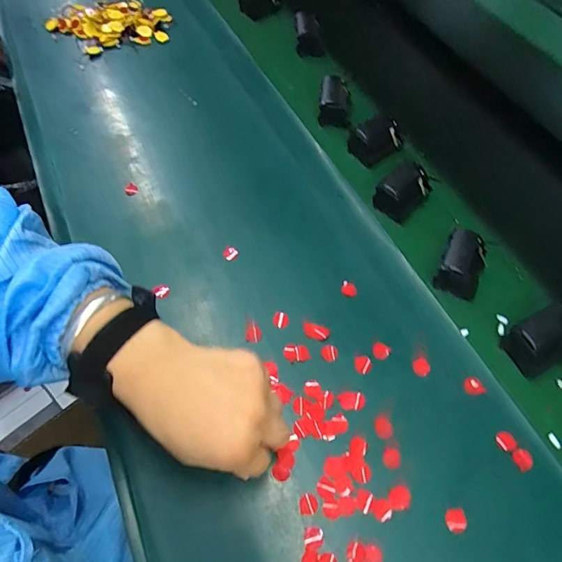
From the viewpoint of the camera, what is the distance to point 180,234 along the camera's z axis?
1.612 ft

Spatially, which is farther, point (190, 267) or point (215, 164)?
point (215, 164)

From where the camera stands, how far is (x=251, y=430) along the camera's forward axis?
0.272 metres

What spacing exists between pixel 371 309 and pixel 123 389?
0.269 meters

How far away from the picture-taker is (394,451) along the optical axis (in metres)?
0.372

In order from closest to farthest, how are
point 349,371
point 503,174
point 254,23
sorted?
1. point 349,371
2. point 254,23
3. point 503,174

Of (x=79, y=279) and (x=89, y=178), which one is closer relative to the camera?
(x=79, y=279)

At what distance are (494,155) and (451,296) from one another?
2.272ft

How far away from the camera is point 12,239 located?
0.274 metres

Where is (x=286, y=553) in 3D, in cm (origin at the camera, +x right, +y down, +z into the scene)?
(0.5, 21.9, 33.3)

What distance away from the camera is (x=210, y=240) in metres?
0.490

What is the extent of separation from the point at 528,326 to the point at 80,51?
30.95 inches

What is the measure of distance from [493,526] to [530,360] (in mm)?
159

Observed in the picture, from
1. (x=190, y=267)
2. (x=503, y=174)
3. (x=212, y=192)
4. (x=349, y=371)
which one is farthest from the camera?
(x=503, y=174)

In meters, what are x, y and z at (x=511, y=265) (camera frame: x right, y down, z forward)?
(0.275, -0.019, 0.495)

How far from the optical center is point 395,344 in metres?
0.427

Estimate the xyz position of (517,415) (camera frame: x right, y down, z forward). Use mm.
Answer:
(224, 127, 393)

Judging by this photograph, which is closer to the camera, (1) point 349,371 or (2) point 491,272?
(1) point 349,371

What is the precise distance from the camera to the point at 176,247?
1.581 feet

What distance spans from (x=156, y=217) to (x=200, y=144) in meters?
0.132

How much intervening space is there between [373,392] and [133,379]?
23.0 centimetres

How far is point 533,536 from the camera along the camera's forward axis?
341 mm

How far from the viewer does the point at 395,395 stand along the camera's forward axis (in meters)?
0.400
